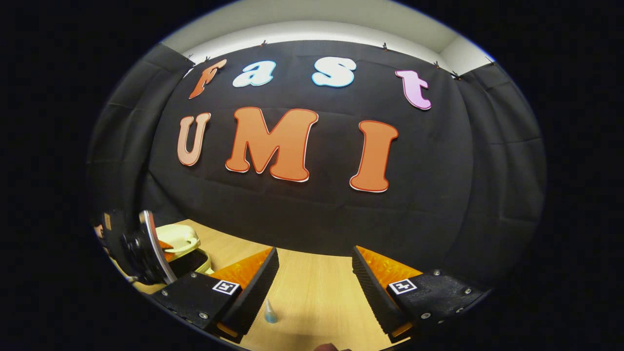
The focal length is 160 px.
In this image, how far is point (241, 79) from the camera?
1.892ft

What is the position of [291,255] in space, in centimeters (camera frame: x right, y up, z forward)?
(-10.0, -37.9, 61.8)

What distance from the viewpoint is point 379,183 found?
1.830ft

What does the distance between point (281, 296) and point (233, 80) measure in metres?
1.070

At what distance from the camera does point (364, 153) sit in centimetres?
55.0

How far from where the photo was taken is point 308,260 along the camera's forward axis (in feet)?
1.943

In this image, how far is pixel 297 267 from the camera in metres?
0.527

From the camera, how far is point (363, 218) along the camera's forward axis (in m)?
0.582

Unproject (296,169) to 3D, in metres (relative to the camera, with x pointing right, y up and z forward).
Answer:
(-0.064, 0.042, 0.563)

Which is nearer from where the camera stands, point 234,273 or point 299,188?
point 234,273

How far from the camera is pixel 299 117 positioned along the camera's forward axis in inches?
21.54

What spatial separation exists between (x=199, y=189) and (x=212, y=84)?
668 mm

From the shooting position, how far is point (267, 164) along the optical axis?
0.569 m

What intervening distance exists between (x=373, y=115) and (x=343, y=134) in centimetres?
15.6

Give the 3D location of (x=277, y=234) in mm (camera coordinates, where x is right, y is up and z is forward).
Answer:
(-158, -269, 629)

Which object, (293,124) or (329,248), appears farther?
(329,248)

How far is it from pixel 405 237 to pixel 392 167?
14.56 inches

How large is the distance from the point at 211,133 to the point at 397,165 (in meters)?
0.814

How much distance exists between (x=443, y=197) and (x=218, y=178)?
1022 millimetres

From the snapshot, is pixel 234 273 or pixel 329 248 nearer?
pixel 234 273

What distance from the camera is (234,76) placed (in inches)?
22.85
